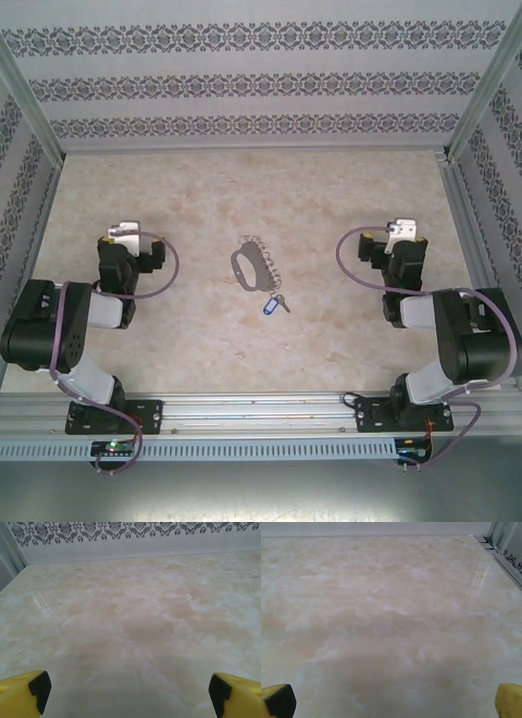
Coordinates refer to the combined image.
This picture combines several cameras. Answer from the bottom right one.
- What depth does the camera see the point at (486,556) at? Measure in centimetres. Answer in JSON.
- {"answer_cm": 36.3}
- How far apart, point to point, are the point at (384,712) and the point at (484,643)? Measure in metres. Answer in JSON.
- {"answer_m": 0.131}
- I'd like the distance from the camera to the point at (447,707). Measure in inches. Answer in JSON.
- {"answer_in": 6.9}
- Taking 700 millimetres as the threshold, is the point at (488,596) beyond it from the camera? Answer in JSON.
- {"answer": false}
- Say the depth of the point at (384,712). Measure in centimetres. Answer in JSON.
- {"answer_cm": 17.1}
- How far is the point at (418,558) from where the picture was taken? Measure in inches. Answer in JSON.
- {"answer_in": 13.6}
